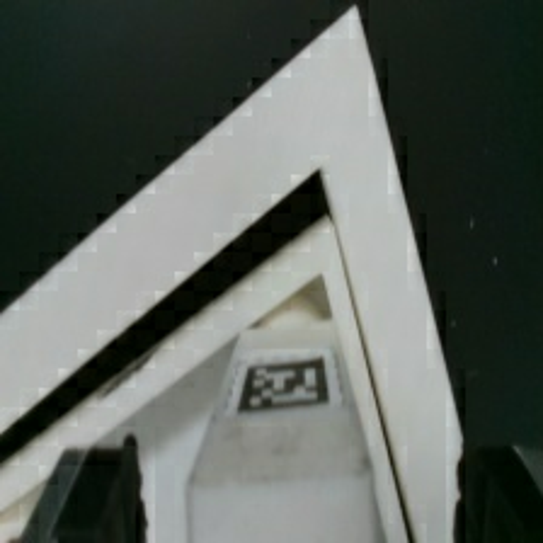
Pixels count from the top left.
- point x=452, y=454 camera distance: 12.2 cm
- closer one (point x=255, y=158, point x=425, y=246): point x=255, y=158
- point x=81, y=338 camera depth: 12.8 cm
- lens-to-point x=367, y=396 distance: 12.2 cm
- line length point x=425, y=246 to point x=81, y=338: 12.4 cm
